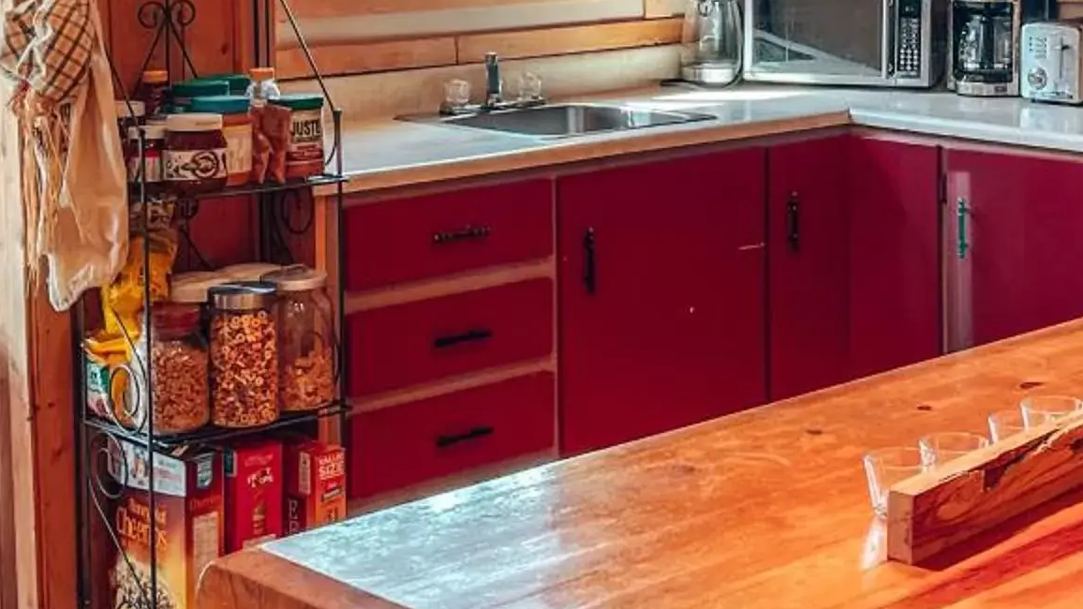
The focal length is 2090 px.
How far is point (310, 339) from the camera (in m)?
3.67
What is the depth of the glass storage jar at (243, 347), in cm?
357.0
